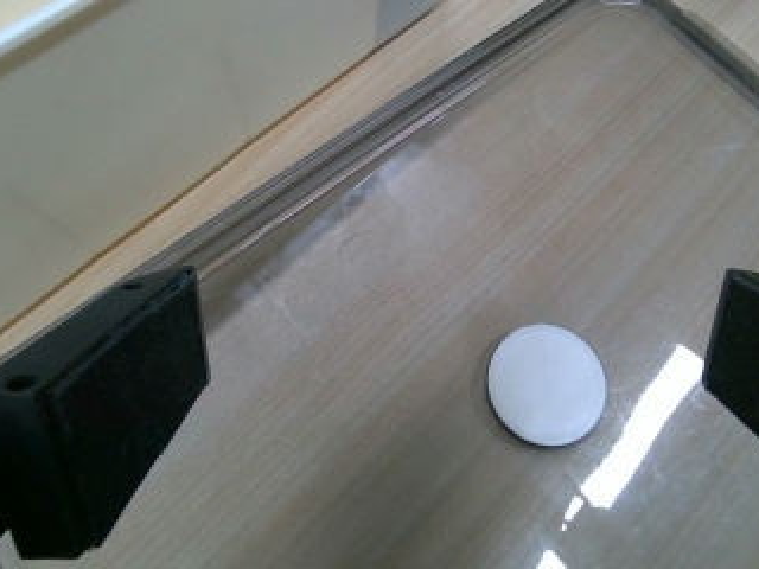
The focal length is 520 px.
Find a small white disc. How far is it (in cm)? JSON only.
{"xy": [546, 385], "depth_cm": 15.0}
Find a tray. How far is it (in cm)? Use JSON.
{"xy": [748, 107], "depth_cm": 19.8}
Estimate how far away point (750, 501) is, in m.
0.150
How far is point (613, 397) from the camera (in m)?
0.156
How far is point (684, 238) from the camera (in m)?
0.177
